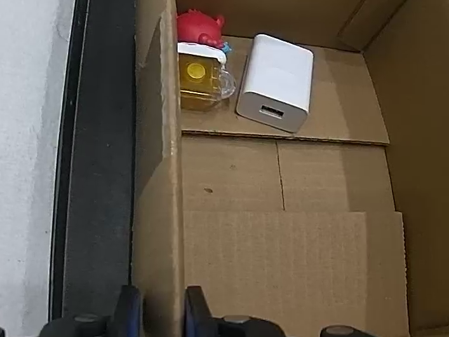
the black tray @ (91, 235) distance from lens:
23.8 cm
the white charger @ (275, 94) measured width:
3.7 cm
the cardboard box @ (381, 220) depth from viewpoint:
24.5 cm
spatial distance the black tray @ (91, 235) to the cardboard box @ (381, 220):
15.9 cm
